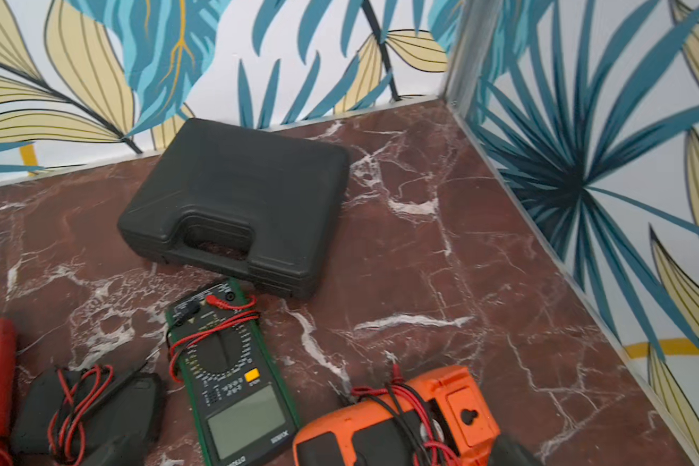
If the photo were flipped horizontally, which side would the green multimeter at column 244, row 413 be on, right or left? right
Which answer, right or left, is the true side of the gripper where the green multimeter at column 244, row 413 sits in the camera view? left
